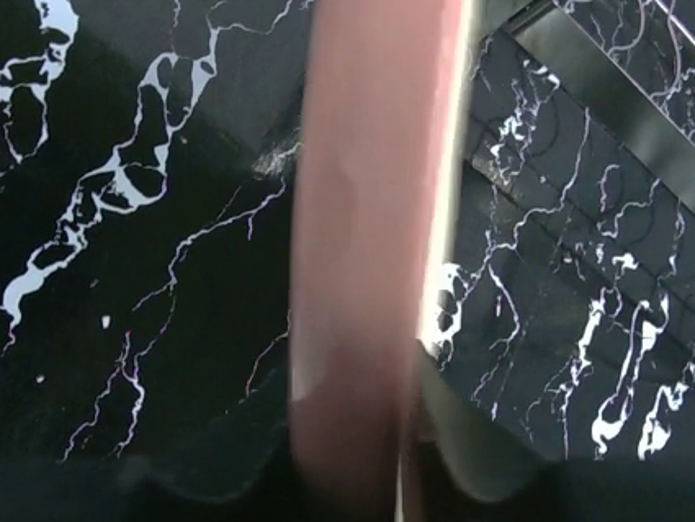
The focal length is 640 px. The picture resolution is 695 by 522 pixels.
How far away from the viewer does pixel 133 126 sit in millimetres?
266

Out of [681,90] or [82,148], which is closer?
[82,148]

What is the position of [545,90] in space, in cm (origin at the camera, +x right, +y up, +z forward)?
(12.4, 10.6, 39.9)

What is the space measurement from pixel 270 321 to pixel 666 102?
1.162ft

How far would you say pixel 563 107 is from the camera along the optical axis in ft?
1.330

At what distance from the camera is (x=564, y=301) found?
366 mm

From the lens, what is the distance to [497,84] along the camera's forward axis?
1.242ft

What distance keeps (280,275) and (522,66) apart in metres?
0.217

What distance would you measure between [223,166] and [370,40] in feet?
0.703

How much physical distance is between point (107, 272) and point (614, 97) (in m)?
0.277

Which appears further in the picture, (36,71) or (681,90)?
(681,90)

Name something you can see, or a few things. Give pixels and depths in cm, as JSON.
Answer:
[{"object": "pinkish plate", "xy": [381, 166], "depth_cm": 7.7}]

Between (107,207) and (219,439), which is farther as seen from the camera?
(107,207)

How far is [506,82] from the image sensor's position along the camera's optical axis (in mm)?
382

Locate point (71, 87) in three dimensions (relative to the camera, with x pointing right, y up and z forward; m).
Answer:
(-0.110, 0.069, 0.257)

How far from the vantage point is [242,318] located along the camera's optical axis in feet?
0.889

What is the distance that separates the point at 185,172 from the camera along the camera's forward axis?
27.3 cm

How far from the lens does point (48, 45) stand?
0.256 metres
